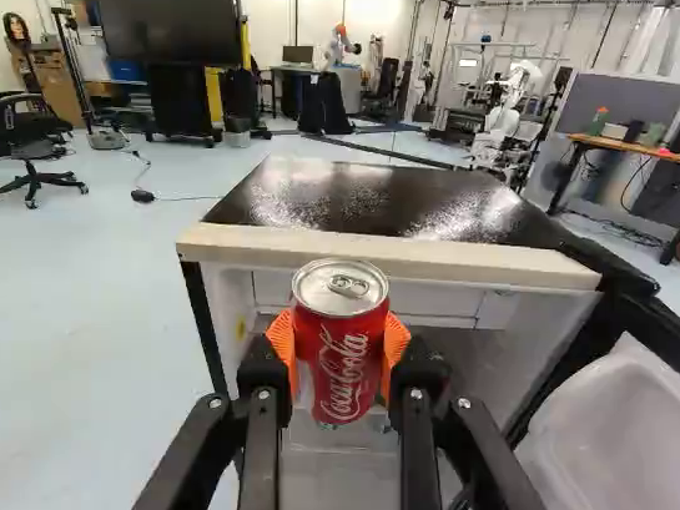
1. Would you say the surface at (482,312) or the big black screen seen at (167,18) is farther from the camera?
The big black screen seen at (167,18).
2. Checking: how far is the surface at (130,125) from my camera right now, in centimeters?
462.6 centimeters.
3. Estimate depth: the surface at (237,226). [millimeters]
339 millimeters.
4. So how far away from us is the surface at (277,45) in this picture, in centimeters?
632.2 centimeters.
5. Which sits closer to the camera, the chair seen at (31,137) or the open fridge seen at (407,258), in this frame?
The open fridge.
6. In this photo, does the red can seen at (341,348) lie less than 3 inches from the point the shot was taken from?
No.
